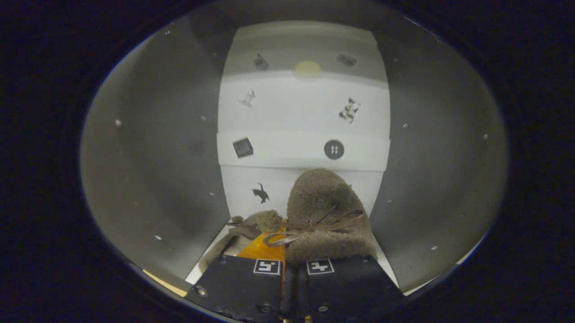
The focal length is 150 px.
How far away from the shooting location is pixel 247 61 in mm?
219

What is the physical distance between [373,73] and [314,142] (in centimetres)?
22.6

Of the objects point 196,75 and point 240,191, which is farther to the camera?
point 240,191

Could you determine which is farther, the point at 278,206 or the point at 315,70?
the point at 278,206

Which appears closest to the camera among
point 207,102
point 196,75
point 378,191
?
point 196,75

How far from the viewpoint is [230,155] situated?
0.266 m

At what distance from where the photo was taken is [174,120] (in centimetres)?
13.7

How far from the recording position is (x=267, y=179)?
275 millimetres

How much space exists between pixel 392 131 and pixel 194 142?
14.29 inches

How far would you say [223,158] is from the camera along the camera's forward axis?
26.7cm

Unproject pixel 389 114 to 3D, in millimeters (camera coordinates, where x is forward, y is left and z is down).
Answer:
(231, -201, -115)

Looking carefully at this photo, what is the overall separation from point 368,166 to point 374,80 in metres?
0.215

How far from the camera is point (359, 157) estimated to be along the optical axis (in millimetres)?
255

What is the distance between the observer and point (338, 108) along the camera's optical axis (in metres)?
0.237

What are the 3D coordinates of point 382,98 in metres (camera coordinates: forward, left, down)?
(0.225, -0.185, -0.151)

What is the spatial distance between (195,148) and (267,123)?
13.6cm

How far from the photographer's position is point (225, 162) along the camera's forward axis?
0.884 feet
